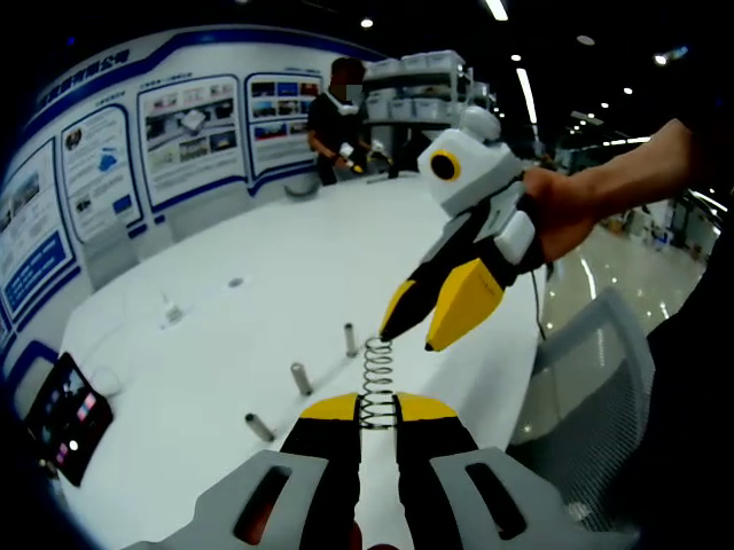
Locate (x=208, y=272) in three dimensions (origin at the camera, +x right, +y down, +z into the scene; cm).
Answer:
(-44.0, -2.3, 55.4)

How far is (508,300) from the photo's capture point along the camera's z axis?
427 mm

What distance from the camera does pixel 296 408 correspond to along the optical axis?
0.265 metres

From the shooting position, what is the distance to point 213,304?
44.1 centimetres

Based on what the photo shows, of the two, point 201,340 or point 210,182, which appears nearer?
point 201,340

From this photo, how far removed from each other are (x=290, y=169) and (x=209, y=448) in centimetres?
256.2

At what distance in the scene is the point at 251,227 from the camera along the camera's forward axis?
2.712 ft

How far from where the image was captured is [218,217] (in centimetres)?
92.9

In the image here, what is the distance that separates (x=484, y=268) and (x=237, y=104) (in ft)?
7.913

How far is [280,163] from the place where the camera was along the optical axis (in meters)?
2.139

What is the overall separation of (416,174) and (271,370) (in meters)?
1.690

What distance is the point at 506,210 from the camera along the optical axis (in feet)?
0.446

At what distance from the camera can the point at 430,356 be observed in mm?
332

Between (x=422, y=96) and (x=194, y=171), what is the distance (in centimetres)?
318.7

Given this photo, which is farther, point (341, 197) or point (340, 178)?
point (340, 178)

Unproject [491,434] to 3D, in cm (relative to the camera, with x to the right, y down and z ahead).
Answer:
(14.2, 18.2, 22.0)

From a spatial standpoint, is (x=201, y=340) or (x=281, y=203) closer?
(x=201, y=340)

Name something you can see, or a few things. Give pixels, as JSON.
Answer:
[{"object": "spring", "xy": [373, 374]}]
